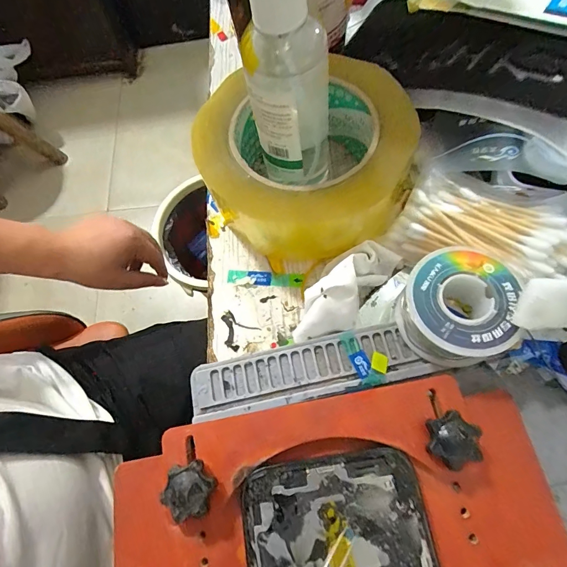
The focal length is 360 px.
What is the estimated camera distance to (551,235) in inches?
6.73

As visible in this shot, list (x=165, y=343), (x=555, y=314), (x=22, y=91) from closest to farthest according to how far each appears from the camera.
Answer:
(x=555, y=314) < (x=165, y=343) < (x=22, y=91)

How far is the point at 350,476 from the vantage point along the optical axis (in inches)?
6.36

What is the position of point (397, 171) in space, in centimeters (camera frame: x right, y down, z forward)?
(5.9, -5.8, 18.8)

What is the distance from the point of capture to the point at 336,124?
0.777 ft

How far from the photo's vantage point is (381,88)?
208 mm

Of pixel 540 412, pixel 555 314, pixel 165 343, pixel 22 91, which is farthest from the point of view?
pixel 22 91

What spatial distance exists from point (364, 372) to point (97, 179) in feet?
4.348

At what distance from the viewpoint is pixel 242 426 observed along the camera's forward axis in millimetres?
170

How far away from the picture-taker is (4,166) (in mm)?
1138

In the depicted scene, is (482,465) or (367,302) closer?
(482,465)

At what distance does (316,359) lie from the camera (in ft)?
0.650

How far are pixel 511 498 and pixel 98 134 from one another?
1464mm

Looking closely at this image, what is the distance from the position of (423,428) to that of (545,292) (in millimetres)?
79

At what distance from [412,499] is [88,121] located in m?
1.483

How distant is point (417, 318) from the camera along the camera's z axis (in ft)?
0.560

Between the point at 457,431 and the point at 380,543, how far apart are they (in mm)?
57

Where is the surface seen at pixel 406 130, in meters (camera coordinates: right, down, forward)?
(0.067, -0.083, 0.198)

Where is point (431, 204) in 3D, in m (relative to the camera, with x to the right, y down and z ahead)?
(0.081, -0.043, 0.198)

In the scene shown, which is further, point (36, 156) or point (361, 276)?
point (36, 156)

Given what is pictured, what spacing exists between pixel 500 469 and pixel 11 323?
1.959 ft

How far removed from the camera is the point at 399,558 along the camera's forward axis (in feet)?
0.491
